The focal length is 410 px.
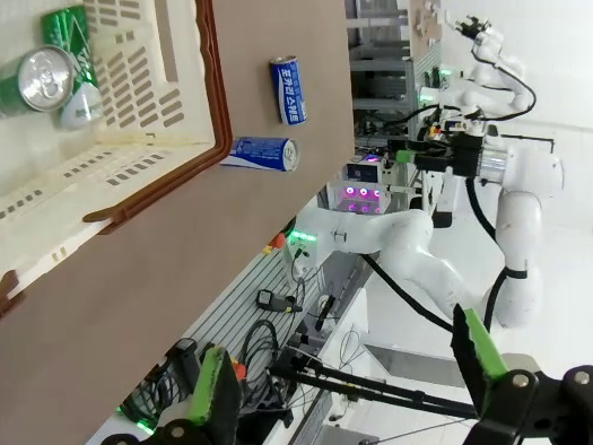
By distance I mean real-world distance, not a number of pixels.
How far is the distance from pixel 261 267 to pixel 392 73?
232.1 cm

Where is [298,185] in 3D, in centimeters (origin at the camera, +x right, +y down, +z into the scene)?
(0.5, -8.4, 93.2)

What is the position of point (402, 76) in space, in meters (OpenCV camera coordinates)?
(0.779, -1.090, 2.841)

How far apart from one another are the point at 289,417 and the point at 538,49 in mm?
4237

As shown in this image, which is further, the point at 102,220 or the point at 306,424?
the point at 306,424

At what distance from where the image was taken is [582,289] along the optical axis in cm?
338.4

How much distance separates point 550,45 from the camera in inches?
134.54

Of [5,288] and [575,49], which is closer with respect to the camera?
[5,288]

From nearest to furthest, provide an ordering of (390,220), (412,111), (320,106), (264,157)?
1. (264,157)
2. (320,106)
3. (390,220)
4. (412,111)

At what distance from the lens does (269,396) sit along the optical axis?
1.156m

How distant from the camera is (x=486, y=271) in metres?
3.943

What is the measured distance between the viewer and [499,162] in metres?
0.720

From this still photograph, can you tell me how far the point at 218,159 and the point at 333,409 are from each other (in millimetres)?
1356

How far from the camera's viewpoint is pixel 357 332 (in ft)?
4.982

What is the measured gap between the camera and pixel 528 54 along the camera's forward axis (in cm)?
359.7

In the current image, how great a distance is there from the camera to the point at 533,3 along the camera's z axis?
10.802 ft

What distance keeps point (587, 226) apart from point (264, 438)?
4.792 m
